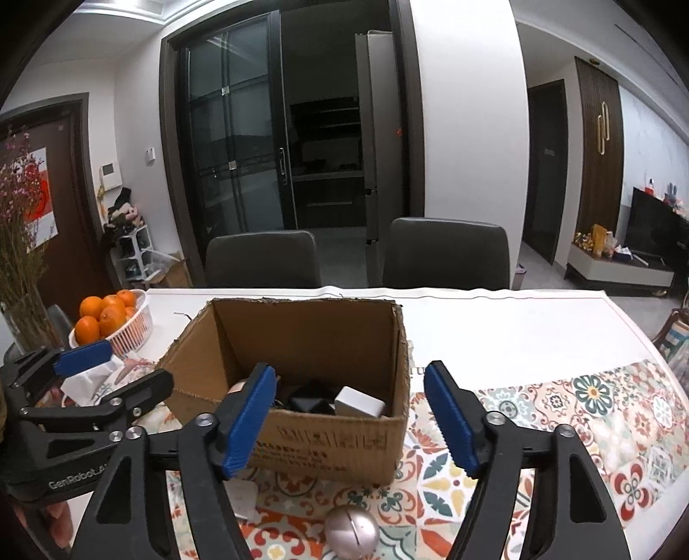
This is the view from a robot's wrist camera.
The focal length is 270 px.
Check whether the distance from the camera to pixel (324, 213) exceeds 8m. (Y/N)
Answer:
N
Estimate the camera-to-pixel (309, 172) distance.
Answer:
3.06m
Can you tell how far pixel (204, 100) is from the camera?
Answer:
1.12m
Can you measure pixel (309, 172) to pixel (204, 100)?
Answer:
2.01m
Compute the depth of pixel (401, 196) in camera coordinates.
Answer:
1.45m
